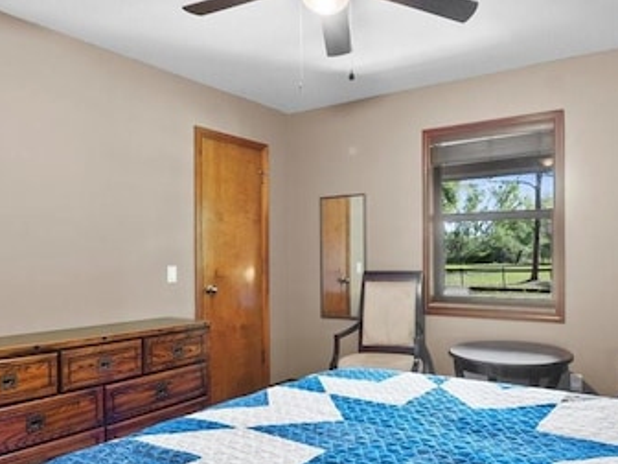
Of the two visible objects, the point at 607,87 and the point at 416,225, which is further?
the point at 416,225

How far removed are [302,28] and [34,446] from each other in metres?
2.59

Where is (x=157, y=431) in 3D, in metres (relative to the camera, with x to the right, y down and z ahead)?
(-0.45, 0.61, 1.65)

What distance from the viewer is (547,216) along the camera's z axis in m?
3.57

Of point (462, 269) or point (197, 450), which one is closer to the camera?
point (197, 450)

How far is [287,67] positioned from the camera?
378cm

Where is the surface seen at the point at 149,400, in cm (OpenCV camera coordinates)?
(-90, 98, 316)

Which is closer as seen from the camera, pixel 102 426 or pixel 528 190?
pixel 102 426

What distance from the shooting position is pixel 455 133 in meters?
3.92

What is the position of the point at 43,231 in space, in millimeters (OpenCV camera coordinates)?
(-1508, 7, 3301)

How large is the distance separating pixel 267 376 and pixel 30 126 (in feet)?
8.41

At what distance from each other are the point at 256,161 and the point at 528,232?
2335 millimetres

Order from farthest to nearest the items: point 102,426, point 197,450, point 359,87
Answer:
point 359,87 → point 102,426 → point 197,450

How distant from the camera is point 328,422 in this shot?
65.9 inches

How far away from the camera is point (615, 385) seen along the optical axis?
3118 millimetres

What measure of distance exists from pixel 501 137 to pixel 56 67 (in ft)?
9.56

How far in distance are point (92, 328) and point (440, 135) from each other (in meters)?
2.73

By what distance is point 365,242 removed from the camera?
438 centimetres

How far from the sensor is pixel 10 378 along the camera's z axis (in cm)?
263

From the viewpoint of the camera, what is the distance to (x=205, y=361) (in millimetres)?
3526

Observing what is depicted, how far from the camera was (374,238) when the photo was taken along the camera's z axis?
4.32 meters

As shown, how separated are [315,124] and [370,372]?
9.58 ft

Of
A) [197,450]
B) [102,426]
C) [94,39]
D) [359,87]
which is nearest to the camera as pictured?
[197,450]
